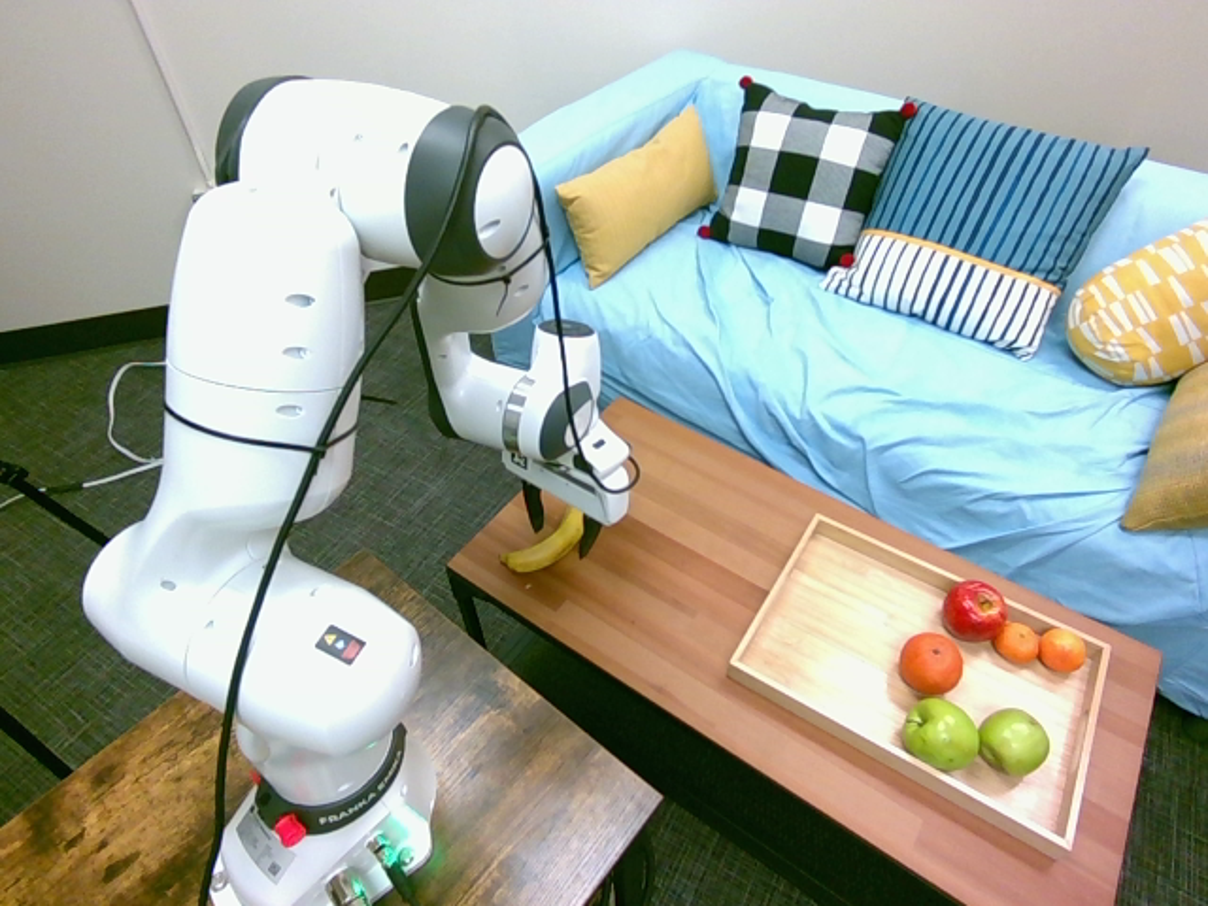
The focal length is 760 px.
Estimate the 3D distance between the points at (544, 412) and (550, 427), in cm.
1.8
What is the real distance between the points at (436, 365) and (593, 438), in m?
0.25
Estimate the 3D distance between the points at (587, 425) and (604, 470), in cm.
8.4
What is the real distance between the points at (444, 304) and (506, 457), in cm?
40.0
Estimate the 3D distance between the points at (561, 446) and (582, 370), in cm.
9.9
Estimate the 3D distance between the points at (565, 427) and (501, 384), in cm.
9.1
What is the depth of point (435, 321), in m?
0.75
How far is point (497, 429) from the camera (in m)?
0.86
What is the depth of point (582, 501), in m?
1.02
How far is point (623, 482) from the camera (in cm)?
99.1
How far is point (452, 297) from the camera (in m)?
0.69
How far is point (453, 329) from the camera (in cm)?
73.2
